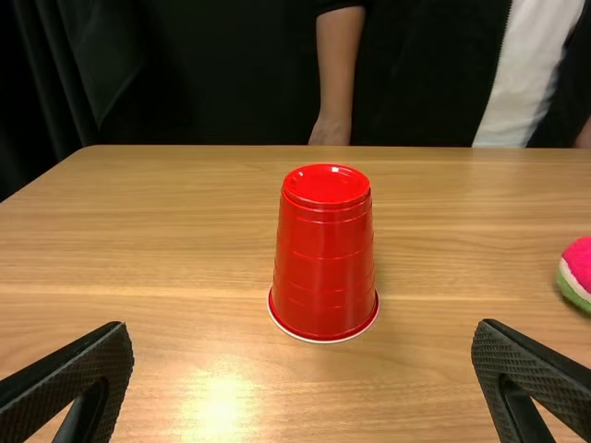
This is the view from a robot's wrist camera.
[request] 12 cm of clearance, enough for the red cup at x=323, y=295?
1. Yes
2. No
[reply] 1
